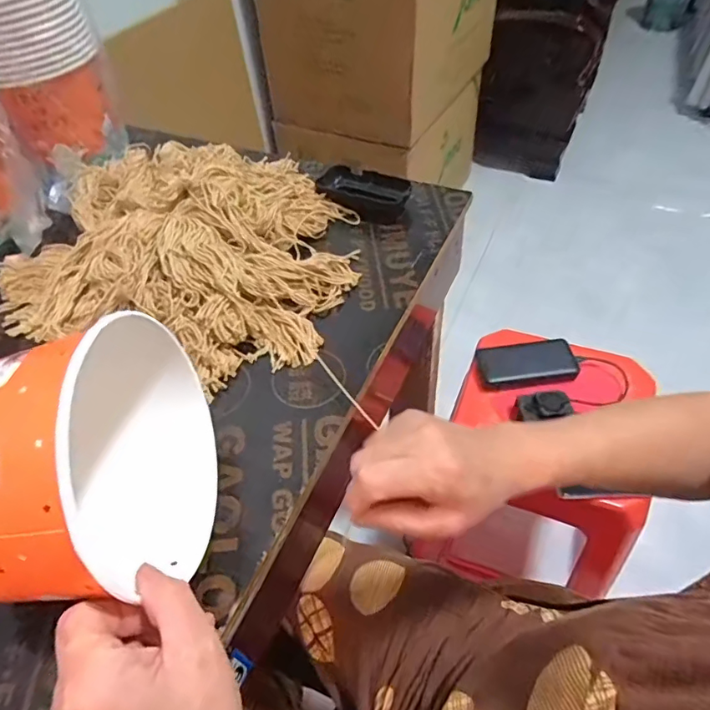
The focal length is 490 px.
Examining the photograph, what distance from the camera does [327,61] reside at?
1224 mm

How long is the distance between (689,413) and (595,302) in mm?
1801

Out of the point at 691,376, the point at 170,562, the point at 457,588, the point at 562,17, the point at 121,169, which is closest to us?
the point at 170,562

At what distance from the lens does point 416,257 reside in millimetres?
521

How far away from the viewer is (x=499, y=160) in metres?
2.277

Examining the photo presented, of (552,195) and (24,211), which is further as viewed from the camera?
(552,195)

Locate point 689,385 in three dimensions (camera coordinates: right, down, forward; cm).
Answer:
(143.0, 12.9, 213.2)

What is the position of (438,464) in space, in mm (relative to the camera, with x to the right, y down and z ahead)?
(49, 65, 296)

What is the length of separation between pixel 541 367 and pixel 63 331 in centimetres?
69.6

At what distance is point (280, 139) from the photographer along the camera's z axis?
4.902 ft

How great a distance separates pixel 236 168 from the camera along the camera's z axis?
0.564 meters

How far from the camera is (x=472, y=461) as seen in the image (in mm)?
317

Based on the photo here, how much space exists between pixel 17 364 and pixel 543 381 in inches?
29.56

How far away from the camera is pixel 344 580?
0.542 meters

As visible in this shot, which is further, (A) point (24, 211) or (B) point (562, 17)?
(B) point (562, 17)

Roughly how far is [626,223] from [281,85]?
4.779ft

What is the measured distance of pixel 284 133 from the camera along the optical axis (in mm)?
1472

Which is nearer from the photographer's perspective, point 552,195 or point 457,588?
point 457,588

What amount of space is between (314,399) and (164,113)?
1395 mm

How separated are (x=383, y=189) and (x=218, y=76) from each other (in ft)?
3.409

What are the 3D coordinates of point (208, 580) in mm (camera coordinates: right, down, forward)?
(-95, 147, 323)

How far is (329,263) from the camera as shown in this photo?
49.4cm

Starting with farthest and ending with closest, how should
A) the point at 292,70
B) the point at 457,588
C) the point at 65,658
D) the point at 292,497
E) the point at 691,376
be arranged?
the point at 691,376, the point at 292,70, the point at 457,588, the point at 292,497, the point at 65,658
